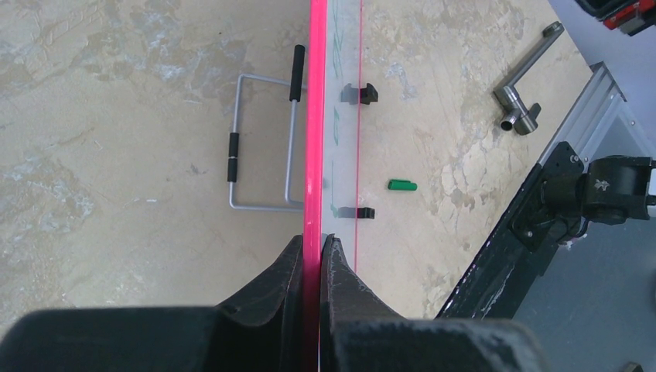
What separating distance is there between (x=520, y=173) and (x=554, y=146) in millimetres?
96

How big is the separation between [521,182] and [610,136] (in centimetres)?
25.4

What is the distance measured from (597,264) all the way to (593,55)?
394 millimetres

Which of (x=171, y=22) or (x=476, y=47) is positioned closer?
(x=171, y=22)

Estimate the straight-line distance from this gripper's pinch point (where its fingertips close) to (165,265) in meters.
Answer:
0.263

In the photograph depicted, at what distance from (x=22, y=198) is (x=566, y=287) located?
29.61 inches

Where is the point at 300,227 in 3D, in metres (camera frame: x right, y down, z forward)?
(-0.039, 0.046, 0.400)

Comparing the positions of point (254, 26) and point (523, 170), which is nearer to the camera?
point (254, 26)

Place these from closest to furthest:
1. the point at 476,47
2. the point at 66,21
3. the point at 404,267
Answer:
the point at 66,21 < the point at 404,267 < the point at 476,47

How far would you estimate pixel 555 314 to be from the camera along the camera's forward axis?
1.811 ft

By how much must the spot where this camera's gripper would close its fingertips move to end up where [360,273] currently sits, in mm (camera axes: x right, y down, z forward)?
(43, 85, 281)

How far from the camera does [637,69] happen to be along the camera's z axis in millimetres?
608

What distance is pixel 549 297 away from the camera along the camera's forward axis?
1.799 ft

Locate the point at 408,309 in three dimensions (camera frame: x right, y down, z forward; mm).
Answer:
(104, 165, 455)

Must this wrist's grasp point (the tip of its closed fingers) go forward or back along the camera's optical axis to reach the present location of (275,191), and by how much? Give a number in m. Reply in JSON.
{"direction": "forward", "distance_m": 0.242}

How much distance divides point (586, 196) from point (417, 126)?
0.251m

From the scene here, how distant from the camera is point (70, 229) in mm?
315

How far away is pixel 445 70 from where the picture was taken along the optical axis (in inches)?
19.48

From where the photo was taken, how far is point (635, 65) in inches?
23.82

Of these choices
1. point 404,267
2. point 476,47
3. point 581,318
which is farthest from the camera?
point 581,318

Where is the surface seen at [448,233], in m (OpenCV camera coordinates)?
(0.168, 0.065, 0.485)

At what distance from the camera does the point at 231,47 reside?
0.377m

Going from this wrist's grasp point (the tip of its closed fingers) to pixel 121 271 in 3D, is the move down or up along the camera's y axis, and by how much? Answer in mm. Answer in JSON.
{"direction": "down", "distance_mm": 58}

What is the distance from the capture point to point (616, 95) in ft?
2.106

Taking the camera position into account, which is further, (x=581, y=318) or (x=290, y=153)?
(x=581, y=318)

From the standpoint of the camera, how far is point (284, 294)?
0.272 ft

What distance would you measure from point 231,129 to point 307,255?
297mm
